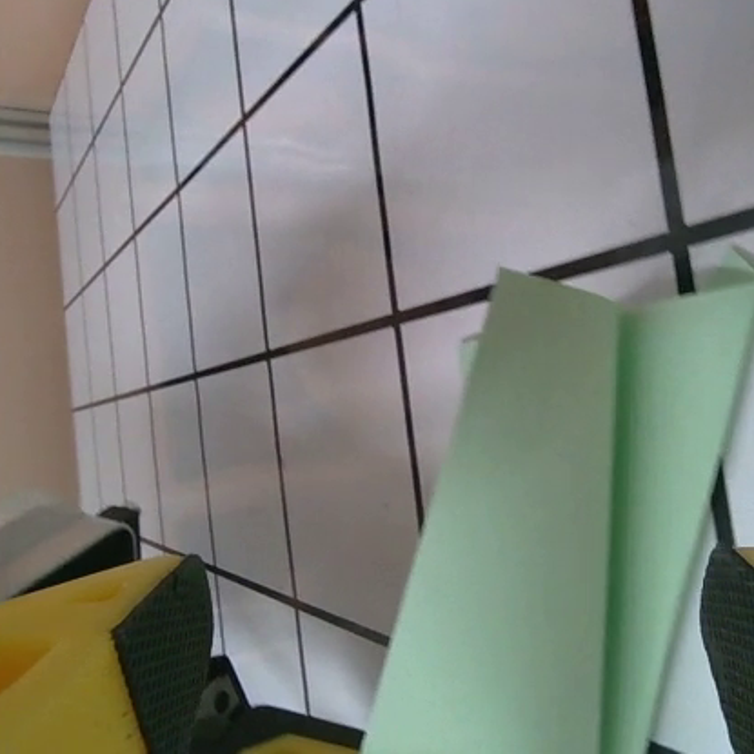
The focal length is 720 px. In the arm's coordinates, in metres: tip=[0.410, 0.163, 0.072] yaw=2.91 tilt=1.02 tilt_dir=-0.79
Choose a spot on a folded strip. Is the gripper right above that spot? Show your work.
Folded strip: pixel (587, 502)
Going straight down, the gripper lands at: (729, 513)
Offset right in the picture ~ -0.022 m
Offset up in the picture ~ 0.000 m
Picture right, in the arm's axes = (cos(yaw), sin(yaw)) = (cos(2.91), sin(2.91)) = (-0.973, 0.230)
Picture up, in the arm's axes = (-sin(yaw), cos(yaw)) = (-0.230, -0.973)
Move = offset right * picture right + offset up * picture up = -0.022 * (-0.973, 0.230) + 0.000 * (-0.230, -0.973) = (0.021, -0.005) m
Target = tip + move = (0.410, 0.163) + (0.021, -0.005) = (0.431, 0.158) m
Distance to move = sqrt(0.021**2 + (-0.005)**2) = 0.022 m
Lined up (within 0.02 m)? 0.022 >= 0.02, so no
